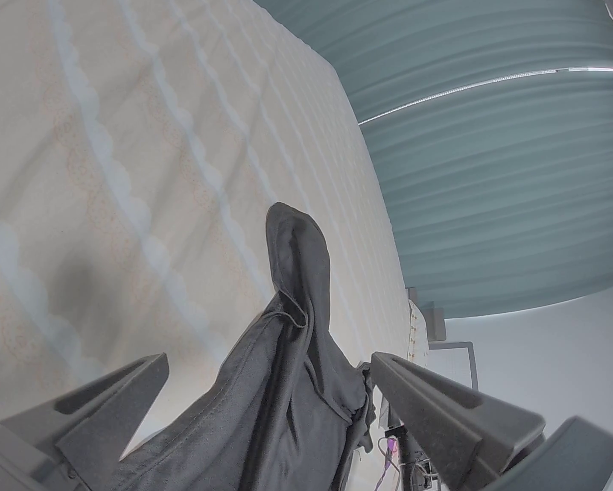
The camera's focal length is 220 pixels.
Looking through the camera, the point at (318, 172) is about 39.2 centimetres away.
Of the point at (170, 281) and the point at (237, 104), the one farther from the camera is the point at (237, 104).
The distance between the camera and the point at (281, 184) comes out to 27.3 centimetres.
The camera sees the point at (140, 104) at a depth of 11.9 centimetres.
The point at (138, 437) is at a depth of 8.0 centimetres.
